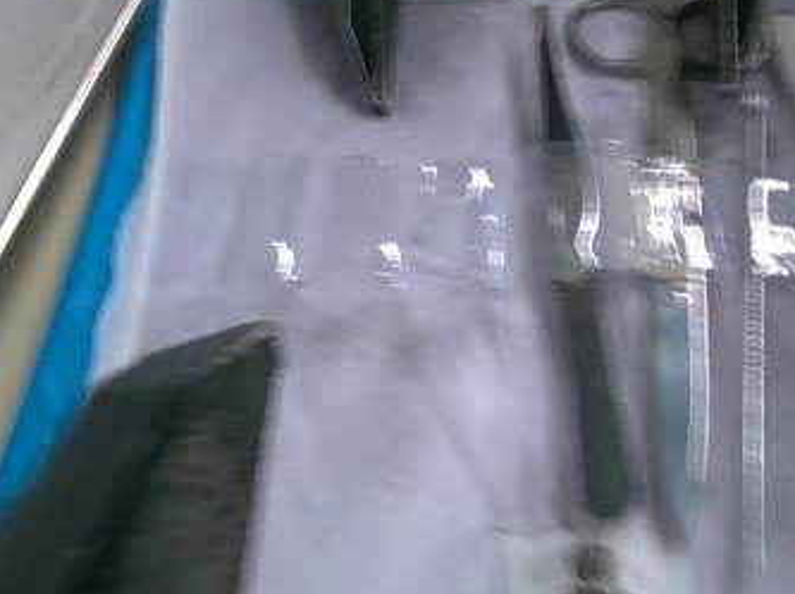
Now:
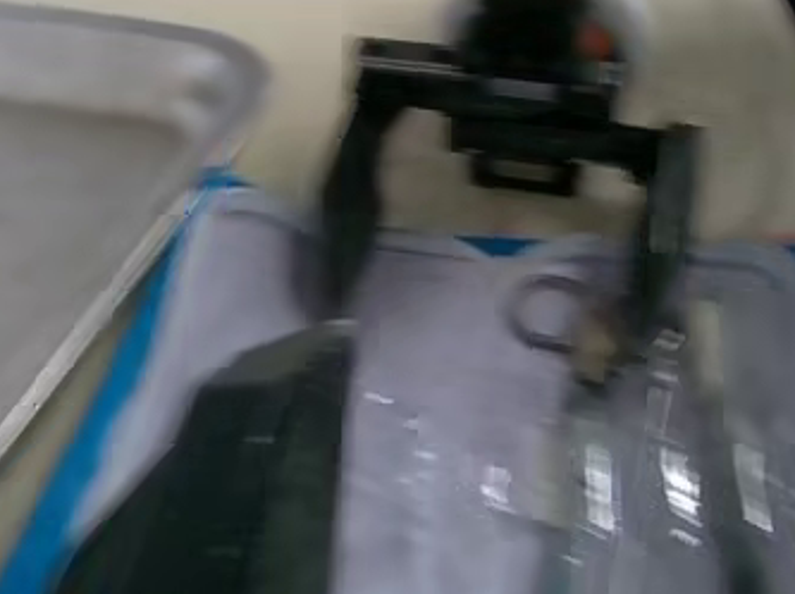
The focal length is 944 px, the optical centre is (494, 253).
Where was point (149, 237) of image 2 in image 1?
[116, 17]
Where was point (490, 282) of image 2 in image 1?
[535, 17]
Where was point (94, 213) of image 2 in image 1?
[45, 4]
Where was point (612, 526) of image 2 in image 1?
[721, 268]
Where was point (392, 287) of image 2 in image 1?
[414, 40]
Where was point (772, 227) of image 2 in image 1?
out of view
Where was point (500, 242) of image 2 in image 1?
out of view
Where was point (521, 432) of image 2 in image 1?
[598, 181]
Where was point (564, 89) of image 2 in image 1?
out of view
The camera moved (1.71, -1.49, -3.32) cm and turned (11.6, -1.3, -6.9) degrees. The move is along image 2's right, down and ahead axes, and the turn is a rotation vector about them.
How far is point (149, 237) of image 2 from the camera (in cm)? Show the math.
Same point in image 1: (116, 17)
Lens distortion: small
With the camera's turn undone = (116, 17) rotated by (-11.6, 1.3, 6.9) degrees = (171, 173)
Shift in y = 173 - 237 = -64 px
Pixels from centre = 173 - 253 = -80 px
Depth = (focal length * move down - pixels from centre * move ahead) / shift = (944 * (-1.49) - (-80) * (-3.32)) / (-64) = (-1406.56 - 265.6) / (-64) = -1672.16 / (-64) = 26.1 cm
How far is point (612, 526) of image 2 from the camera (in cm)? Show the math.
Same point in image 1: (721, 268)
Lens distortion: small
With the camera's turn undone = (721, 268) rotated by (-11.6, 1.3, 6.9) degrees = (735, 492)
Shift in x = 735 - 612 = 123 px
Pixels from centre = 735 - 494 = 241 px
Depth = (focal length * move right - pixels from centre * move ahead) / shift = (944 * 1.71 - 241 * (-3.32)) / 123 = (1614.24 - (-800.12)) / 123 = 2414.36 / 123 = 19.6 cm
